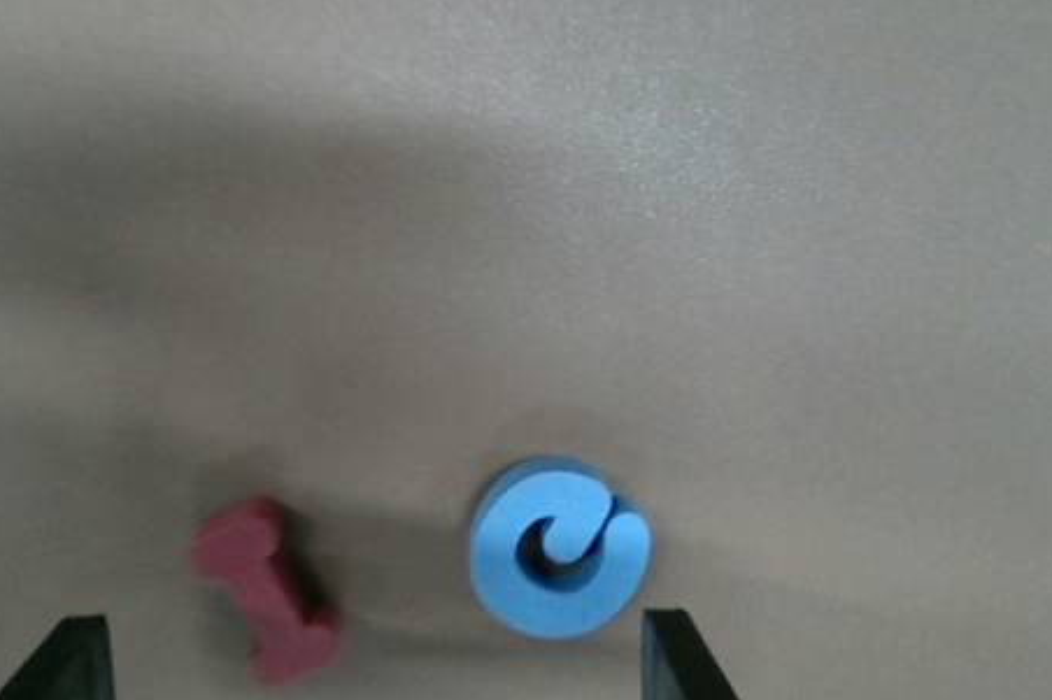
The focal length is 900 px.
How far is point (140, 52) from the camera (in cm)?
15.2
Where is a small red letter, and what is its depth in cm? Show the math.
Location: (268, 589)
Opposite edges: (224, 511), (309, 671)
Size in pixels = sqrt((309 - 224)**2 + (671 - 511)**2) = 181 px
Actual size ~ 3.4 cm
Distance = focal length * actual size / size in pixels = 900 * 3.4 / 181 = 16.9 cm
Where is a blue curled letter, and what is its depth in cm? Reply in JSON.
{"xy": [557, 547], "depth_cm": 16.3}
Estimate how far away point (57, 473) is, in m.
0.164
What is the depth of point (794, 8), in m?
0.154
